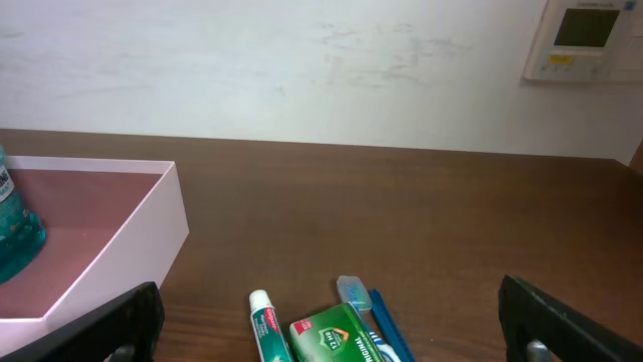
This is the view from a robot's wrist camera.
To line the gripper up with the green packet at (329, 335) in its own frame, it must move 0.134m down.
The camera sees the green packet at (329, 335) at a depth of 0.241m.
